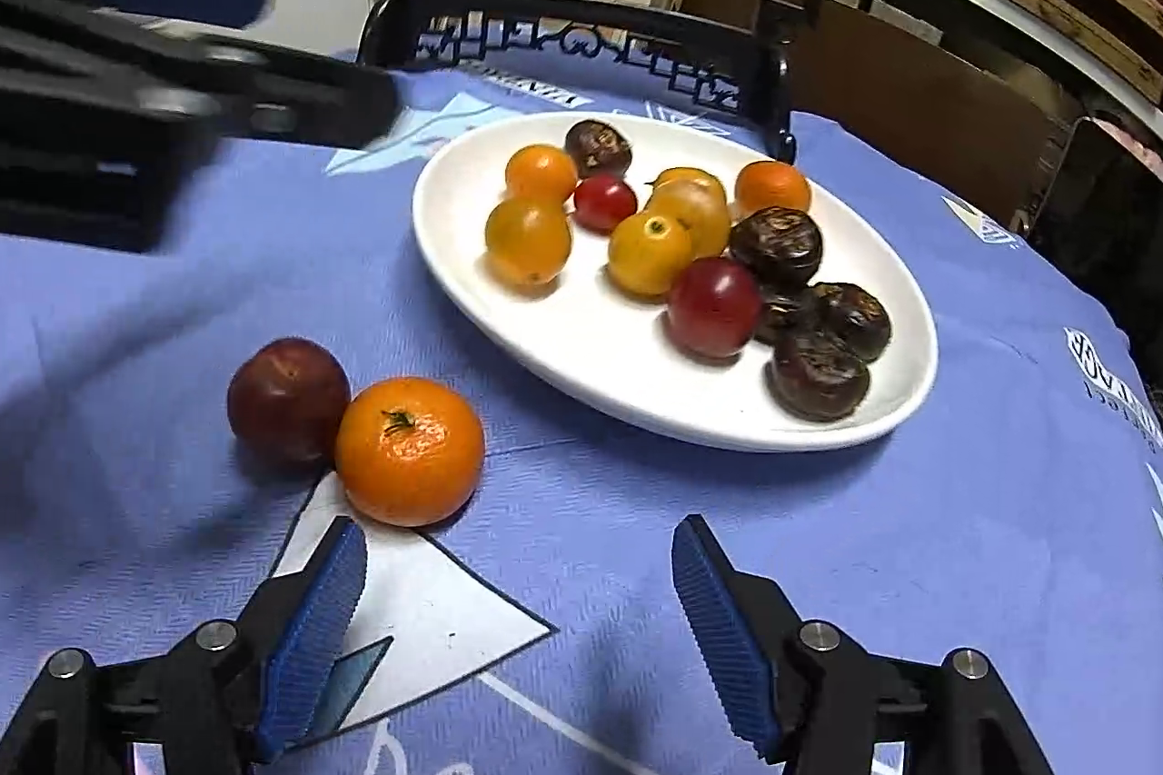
Working rightmost-first in the camera view, which should be grasped before the other, the red cherry tomato at (711, 298) or the orange at (409, 442)?
A) the orange
B) the red cherry tomato
B
Explaining to a person looking back at the camera: is the red cherry tomato at (711, 298) on their right or left relative to the orange at (409, 442)?
A) right
B) left
B
With a dark bar growing down from the image's top, would the orange at (409, 442) stay uncovered longer than the red cherry tomato at (711, 298)?
A) no
B) yes
B
